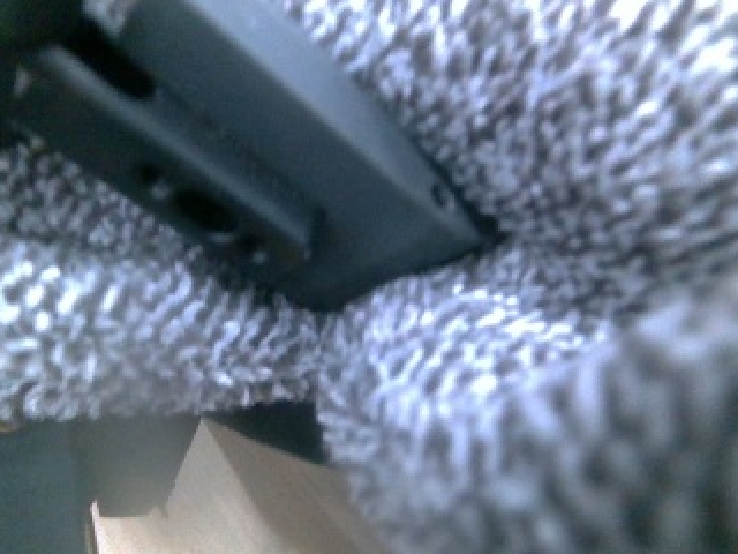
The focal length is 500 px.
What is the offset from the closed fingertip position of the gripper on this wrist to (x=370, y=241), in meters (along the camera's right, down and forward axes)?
(-0.001, -0.010, -0.068)

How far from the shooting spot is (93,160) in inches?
1.44

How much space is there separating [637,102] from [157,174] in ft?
0.13

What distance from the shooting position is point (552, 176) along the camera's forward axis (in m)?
0.04

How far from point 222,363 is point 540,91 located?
0.130 ft

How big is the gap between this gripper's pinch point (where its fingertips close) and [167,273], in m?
0.07

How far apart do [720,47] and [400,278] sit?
31 mm

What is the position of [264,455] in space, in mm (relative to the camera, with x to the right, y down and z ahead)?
(-21, 35, 98)

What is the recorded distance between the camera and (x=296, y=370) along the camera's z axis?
5.2cm

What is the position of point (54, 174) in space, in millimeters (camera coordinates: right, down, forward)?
(-29, -10, 45)

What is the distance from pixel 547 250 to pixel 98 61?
4.1cm

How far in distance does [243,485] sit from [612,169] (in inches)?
3.38

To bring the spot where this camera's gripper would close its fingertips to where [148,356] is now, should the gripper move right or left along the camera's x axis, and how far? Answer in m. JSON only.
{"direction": "left", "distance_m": 0.023}

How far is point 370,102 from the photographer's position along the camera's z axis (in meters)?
0.05

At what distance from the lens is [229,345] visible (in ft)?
0.17

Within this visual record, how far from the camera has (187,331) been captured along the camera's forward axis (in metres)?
0.05

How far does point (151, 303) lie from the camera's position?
0.05 m

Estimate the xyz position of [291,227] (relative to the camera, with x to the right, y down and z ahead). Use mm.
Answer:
(-6, -4, 40)

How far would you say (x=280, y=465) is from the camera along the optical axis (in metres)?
0.10

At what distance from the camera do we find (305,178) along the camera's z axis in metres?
0.04
